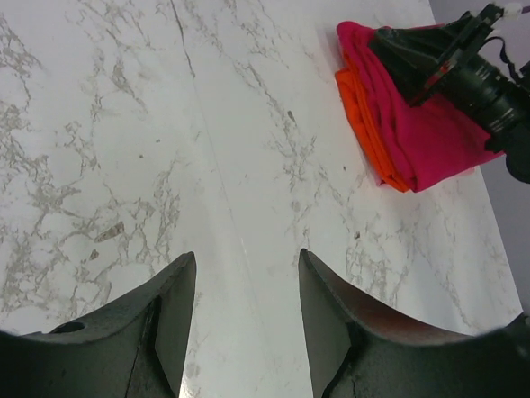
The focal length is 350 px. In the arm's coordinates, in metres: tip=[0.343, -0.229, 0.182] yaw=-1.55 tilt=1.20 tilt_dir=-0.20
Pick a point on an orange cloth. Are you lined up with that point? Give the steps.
Orange cloth: at (354, 94)
Going straight down, the gripper lands at: (146, 286)
Gap right in the image ≈ 0.241 m
Gap up in the image ≈ 0.249 m
Image right, in the arm's axes = (cos(yaw), sin(yaw)) = (cos(-1.55), sin(-1.55)) = (0.021, -1.000)
Image up, in the arm's axes = (-sin(yaw), cos(yaw)) = (1.000, 0.021)
Move = gap right × image right + gap up × image up = 0.241 × (0.021, -1.000) + 0.249 × (1.000, 0.021) = (0.254, -0.236) m
Goal = tip + move = (0.343, -0.229) + (0.254, -0.236) = (0.597, -0.465) m
Distance to move = √(0.254² + (-0.236)²) = 0.347 m
Lined up (within 0.02 m)? 0.347 ≥ 0.02, so no
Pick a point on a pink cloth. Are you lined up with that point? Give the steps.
Pink cloth: at (434, 143)
Going straight down, the gripper lands at: (146, 286)
Gap right in the image ≈ 0.335 m
Gap up in the image ≈ 0.186 m
Image right, in the arm's axes = (cos(yaw), sin(yaw)) = (cos(-1.55), sin(-1.55)) = (0.021, -1.000)
Image up, in the arm's axes = (-sin(yaw), cos(yaw)) = (1.000, 0.021)
Move = gap right × image right + gap up × image up = 0.335 × (0.021, -1.000) + 0.186 × (1.000, 0.021) = (0.193, -0.331) m
Goal = tip + move = (0.343, -0.229) + (0.193, -0.331) = (0.536, -0.560) m
Distance to move = √(0.193² + (-0.331)²) = 0.383 m
Lined up (within 0.02 m)? 0.383 ≥ 0.02, so no
